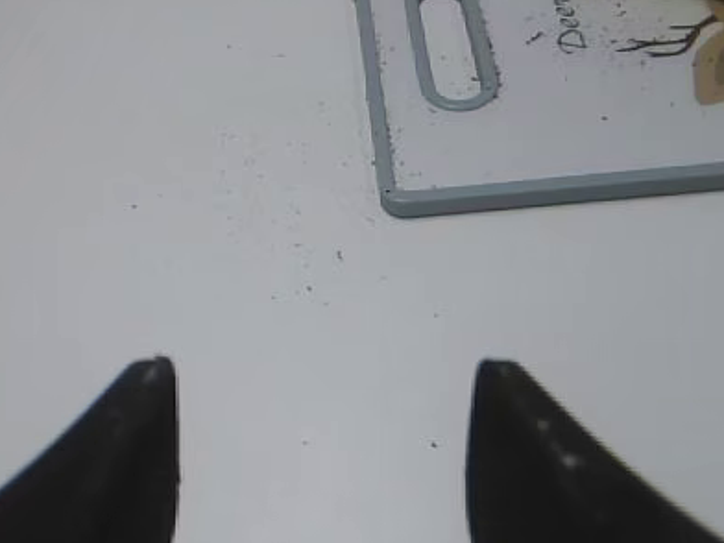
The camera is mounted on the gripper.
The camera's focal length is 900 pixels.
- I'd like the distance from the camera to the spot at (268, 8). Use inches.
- About 20.1 in.
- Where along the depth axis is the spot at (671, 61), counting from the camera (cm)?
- About 46.1 cm.
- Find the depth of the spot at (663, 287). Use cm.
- About 39.4 cm.
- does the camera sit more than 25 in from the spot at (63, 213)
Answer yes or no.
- No.
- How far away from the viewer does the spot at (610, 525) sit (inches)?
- About 3.6 in.
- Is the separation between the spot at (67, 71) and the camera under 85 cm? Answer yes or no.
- Yes.
